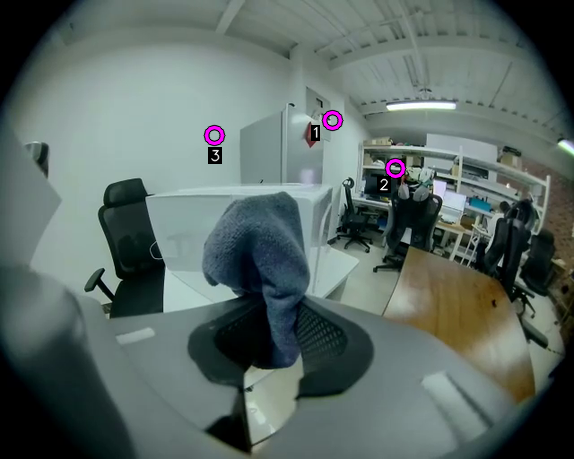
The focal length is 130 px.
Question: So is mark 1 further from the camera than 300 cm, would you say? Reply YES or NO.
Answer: NO.

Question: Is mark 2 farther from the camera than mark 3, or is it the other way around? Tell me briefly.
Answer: Between mark 2 and mark 3, the object deeper in the scene is mark 2.

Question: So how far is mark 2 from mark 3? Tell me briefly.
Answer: From mark 2 to mark 3 it is 299.8 cm.

